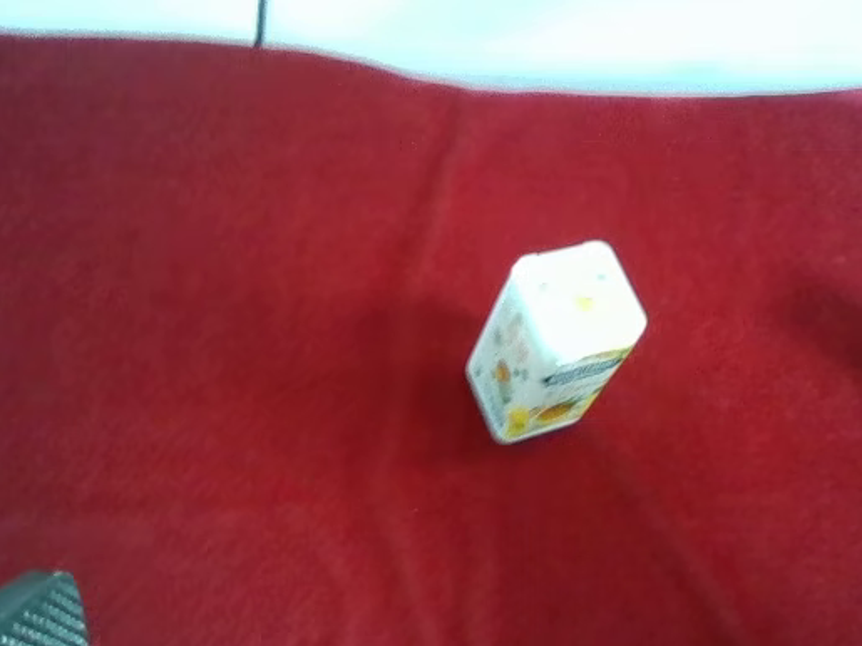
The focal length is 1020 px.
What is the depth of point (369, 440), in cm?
41.8
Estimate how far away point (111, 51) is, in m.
0.48
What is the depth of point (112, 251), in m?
0.43
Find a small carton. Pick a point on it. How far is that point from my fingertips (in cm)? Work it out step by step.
Where the fingertips would meet: pixel (512, 630), depth ≈ 12.0 cm
Small carton: pixel (566, 320), depth ≈ 37.4 cm
Forward = object depth - fingertip depth = 37.4 - 12.0 = 25.4 cm
Right of the fingertips ≈ 2.8 cm
Down from the fingertips ≈ -5.5 cm
Total distance = √(forward² + right² + down²) = √(25.4² + 2.8² + (-5.5)²) = 26.1 cm
